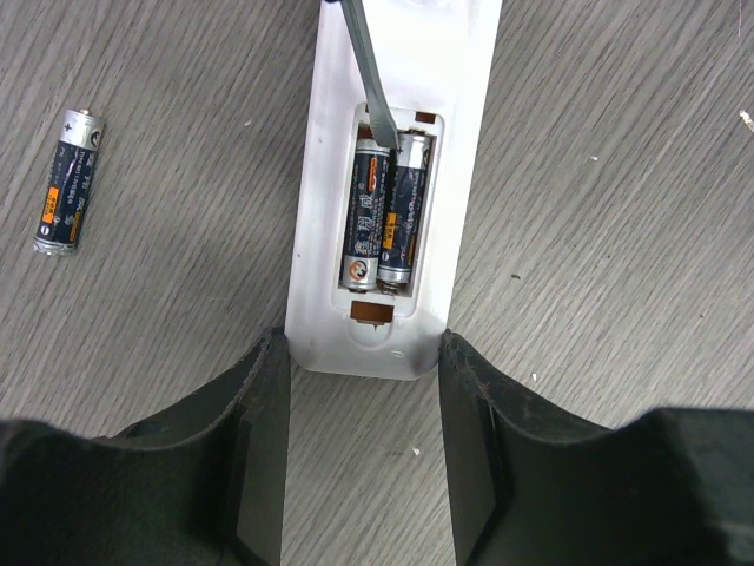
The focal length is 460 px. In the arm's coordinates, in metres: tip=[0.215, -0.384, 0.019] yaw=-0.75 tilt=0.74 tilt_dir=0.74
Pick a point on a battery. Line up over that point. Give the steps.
Battery: at (72, 170)
Spot straight below the gripper: (367, 342)
Error right in the image: about -0.084 m
Error up in the image: about 0.053 m
Image right, in the arm's axes = (cos(yaw), sin(yaw)) = (cos(-0.75), sin(-0.75)) = (0.732, -0.682)
Image up, in the arm's axes = (-sin(yaw), cos(yaw)) = (0.682, 0.732)
Move = error right * image right + error up * image up = -0.084 * (0.732, -0.682) + 0.053 * (0.682, 0.732) = (-0.025, 0.096) m
Target = tip + move = (0.215, -0.384) + (-0.025, 0.096) = (0.190, -0.288) m
Length of the move = sqrt((-0.025)^2 + 0.096^2) = 0.099 m
Lined up before moving (within 0.02 m)? 0.099 >= 0.02, so no
